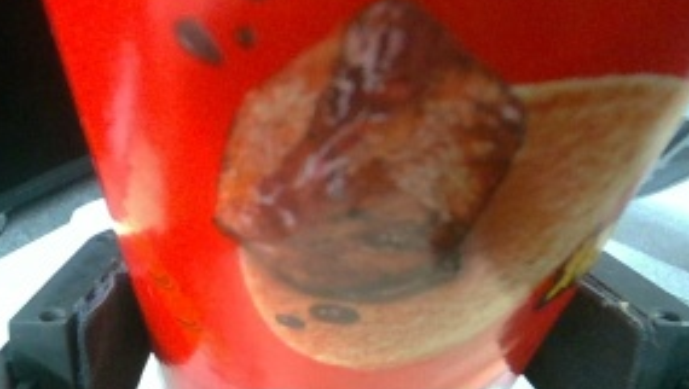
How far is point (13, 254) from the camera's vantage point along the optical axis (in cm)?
47.9

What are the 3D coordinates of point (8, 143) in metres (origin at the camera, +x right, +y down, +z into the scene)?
(-0.769, -0.118, 1.122)

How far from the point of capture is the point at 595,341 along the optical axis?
7.8 centimetres

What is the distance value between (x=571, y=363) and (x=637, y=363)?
1.3 centimetres

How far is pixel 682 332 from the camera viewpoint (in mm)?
70

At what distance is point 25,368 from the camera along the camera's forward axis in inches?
2.40

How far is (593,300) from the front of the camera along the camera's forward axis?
78mm

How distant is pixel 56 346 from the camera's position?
0.200 feet

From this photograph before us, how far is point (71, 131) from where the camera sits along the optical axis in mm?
1220

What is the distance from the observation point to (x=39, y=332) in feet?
0.197

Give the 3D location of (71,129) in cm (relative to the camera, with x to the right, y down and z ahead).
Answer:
(-66.7, -16.1, 121.8)

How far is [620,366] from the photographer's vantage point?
0.074 metres

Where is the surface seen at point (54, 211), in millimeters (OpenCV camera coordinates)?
(-734, 42, 1250)
